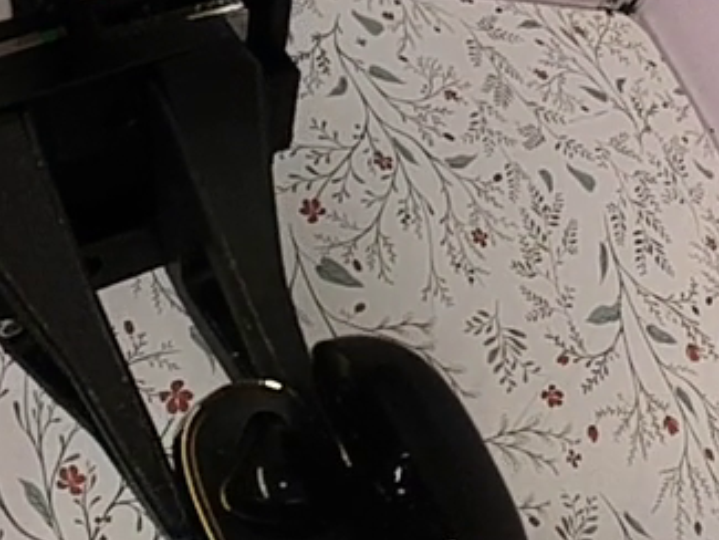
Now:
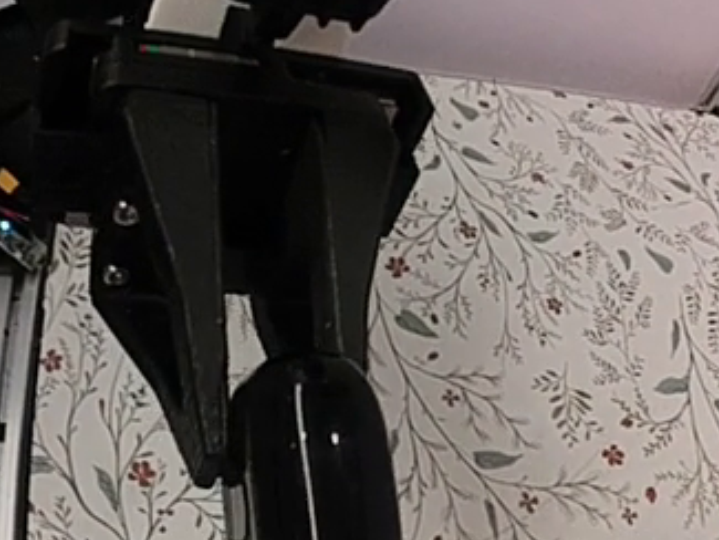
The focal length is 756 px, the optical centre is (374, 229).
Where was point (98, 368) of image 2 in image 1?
[6, 366]
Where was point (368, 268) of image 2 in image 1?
moved
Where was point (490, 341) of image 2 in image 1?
[417, 285]
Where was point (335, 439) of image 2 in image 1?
moved
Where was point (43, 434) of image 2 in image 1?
out of view
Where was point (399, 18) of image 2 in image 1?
out of view
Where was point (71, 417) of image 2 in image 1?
out of view
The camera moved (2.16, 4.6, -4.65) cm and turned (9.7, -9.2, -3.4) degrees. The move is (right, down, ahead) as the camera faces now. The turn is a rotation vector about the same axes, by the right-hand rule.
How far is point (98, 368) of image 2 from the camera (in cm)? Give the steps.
In image 1: (6, 366)
Lens distortion: too large to triangulate
Depth by eye ≈ 43.9 cm
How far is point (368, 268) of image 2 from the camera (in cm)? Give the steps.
In image 1: it moved, so can't triangulate
Depth by eye ≈ 15.7 cm
